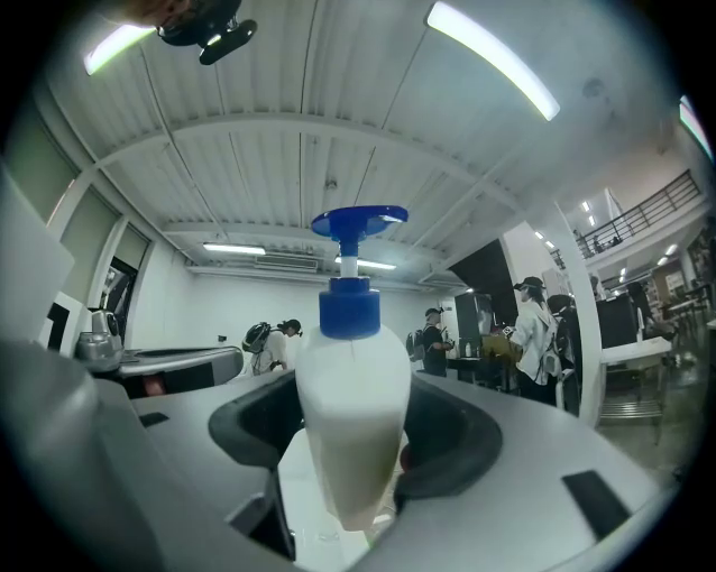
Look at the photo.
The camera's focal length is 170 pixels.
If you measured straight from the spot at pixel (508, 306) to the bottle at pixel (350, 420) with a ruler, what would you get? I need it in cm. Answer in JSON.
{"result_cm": 457.3}

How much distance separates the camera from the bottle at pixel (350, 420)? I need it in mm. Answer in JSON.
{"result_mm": 52}

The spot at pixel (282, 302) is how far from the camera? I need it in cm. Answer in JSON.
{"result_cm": 351.5}

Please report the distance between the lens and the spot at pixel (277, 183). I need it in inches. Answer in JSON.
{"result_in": 66.6}

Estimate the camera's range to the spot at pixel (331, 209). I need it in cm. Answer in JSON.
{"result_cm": 216.1}

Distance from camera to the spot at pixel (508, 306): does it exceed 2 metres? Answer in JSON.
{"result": true}

